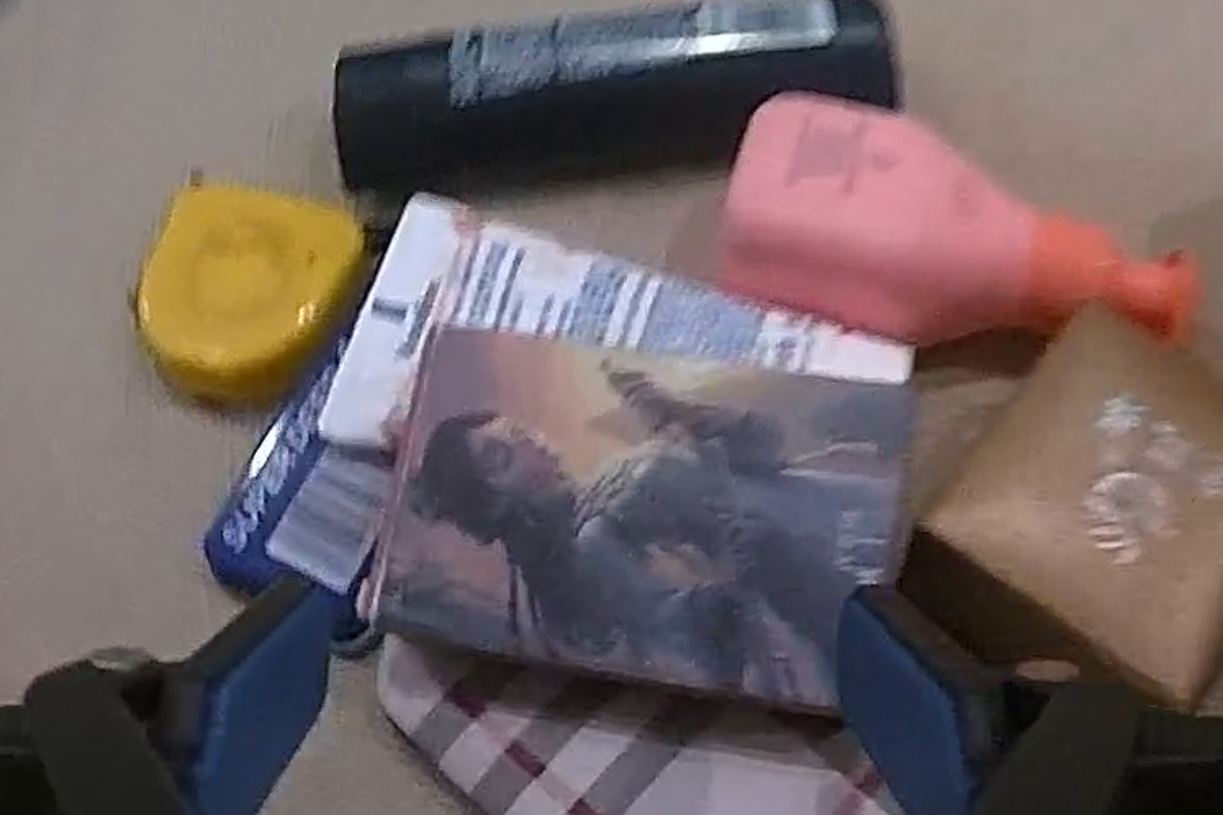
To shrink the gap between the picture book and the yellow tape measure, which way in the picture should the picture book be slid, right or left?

left

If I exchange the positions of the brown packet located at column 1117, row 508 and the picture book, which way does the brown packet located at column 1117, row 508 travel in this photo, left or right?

left

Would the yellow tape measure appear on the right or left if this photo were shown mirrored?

right

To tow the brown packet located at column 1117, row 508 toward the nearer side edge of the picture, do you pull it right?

yes

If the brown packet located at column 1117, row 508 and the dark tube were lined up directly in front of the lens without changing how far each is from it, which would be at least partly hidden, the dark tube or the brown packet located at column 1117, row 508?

the dark tube

